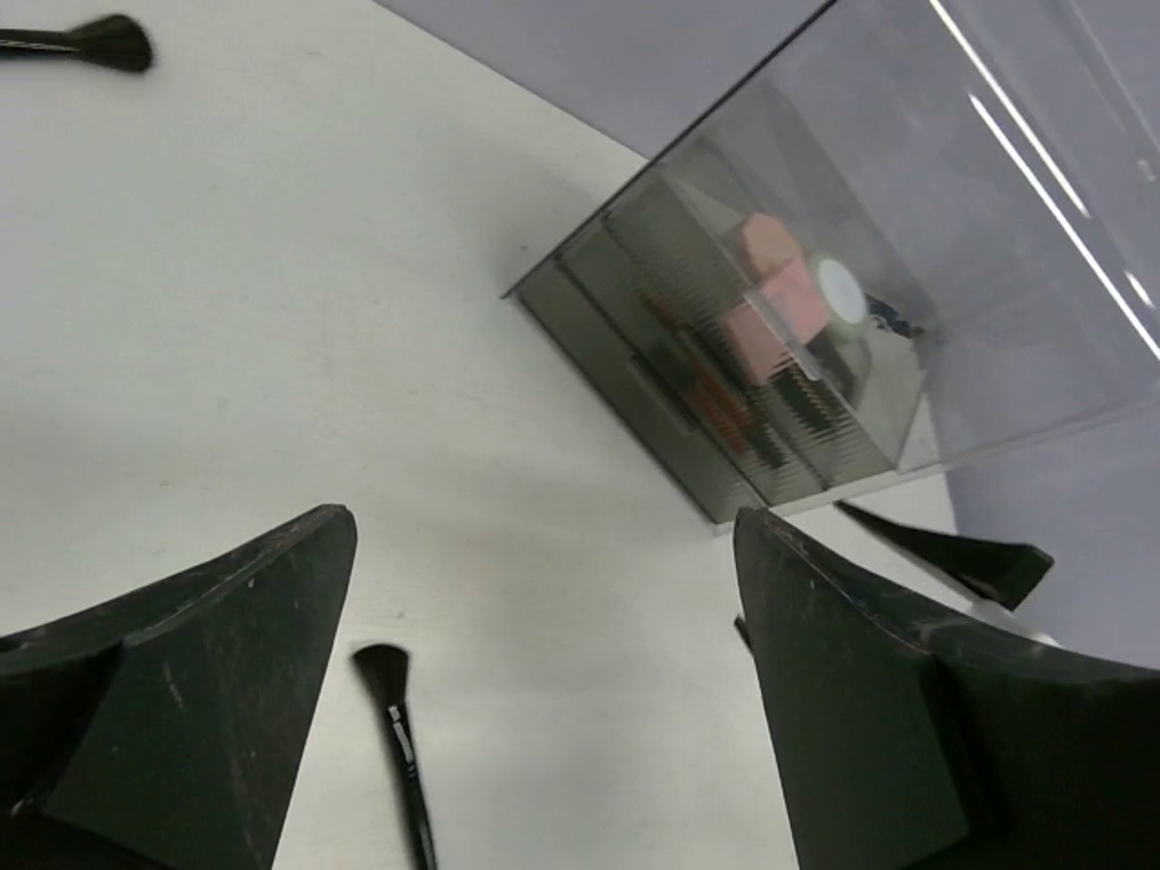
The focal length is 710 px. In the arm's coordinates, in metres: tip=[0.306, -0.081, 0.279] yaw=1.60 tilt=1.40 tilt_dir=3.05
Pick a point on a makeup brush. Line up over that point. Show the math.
Makeup brush: pixel (115, 44)
Going straight down, the gripper lands at: (229, 677)
Error right in the image: about -0.137 m
Error up in the image: about 0.318 m
Image right, in the arm's axes = (cos(yaw), sin(yaw)) = (cos(1.60), sin(1.60)) = (-0.029, 1.000)
Image up, in the arm's axes = (-sin(yaw), cos(yaw)) = (-1.000, -0.029)
Move = error right * image right + error up * image up = -0.137 * (-0.029, 1.000) + 0.318 * (-1.000, -0.029) = (-0.314, -0.146) m
Goal = tip + move = (0.306, -0.081) + (-0.314, -0.146) = (-0.008, -0.227) m
Distance to move = sqrt((-0.314)^2 + (-0.146)^2) = 0.346 m
Already lined up (within 0.02 m)? 0.346 >= 0.02, so no
